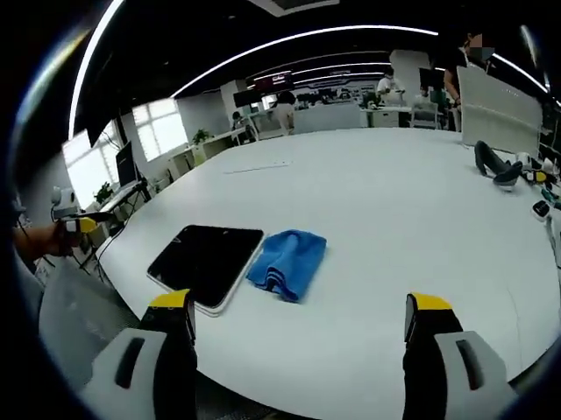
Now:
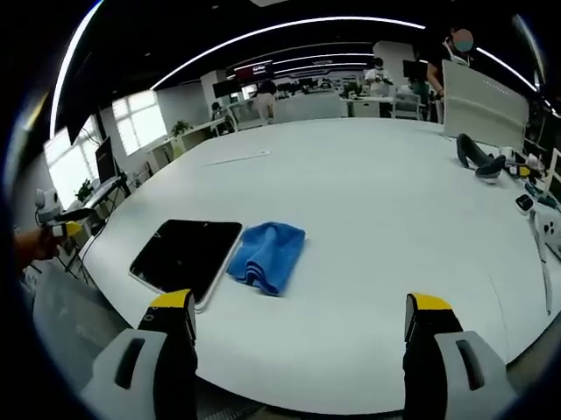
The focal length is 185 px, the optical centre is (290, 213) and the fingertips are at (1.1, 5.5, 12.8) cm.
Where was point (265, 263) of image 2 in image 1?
[285, 270]
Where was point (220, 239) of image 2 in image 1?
[241, 245]
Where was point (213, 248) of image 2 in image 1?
[233, 253]
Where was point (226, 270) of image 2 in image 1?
[246, 276]
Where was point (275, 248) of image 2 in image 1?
[296, 255]
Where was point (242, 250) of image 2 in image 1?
[263, 257]
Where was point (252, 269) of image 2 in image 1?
[273, 275]
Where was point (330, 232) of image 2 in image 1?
[350, 240]
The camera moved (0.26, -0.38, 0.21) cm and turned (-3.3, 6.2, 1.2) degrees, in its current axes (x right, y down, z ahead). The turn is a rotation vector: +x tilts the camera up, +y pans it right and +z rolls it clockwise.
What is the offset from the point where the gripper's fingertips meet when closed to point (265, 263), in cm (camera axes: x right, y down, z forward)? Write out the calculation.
Match in image 1: (285, 270)
Lens distortion: small
With the camera's turn undone = (285, 270) rotated by (3.3, -6.2, -1.2) degrees = (266, 259)
Parallax in y = 259 - 263 = -4 px, too small to triangulate
Depth ≈ 19.4 cm
Right of the camera ≈ -2.8 cm
Down from the camera ≈ 5.5 cm
From the fingertips = (right, down, depth) - fingertips = (-2.8, 5.5, 19.4) - (1.1, 5.5, 12.8) = (-3.9, 0.0, 6.6) cm
Between the fingers? no
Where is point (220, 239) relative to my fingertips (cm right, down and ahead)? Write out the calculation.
Match in image 1: (241, 245)
Lens distortion: small
With the camera's turn undone = (241, 245) rotated by (3.3, -6.2, -1.2) degrees = (220, 236)
Parallax in y = 236 - 239 = -3 px, too small to triangulate
Depth ≈ 27.1 cm
Right of the camera ≈ -10.9 cm
Down from the camera ≈ 4.1 cm
From the fingertips = (right, down, depth) - fingertips = (-10.9, 4.1, 27.1) - (1.1, 5.5, 12.8) = (-12.0, -1.4, 14.3) cm
Between the fingers? no
